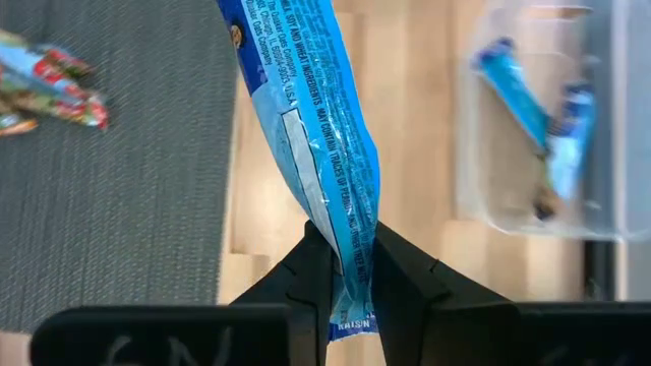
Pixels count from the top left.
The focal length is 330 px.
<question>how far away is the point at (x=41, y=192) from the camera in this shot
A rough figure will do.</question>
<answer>14 inches</answer>
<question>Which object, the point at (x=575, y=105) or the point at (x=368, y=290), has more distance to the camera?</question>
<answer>the point at (x=575, y=105)</answer>
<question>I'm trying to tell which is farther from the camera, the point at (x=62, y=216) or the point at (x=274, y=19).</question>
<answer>the point at (x=62, y=216)</answer>
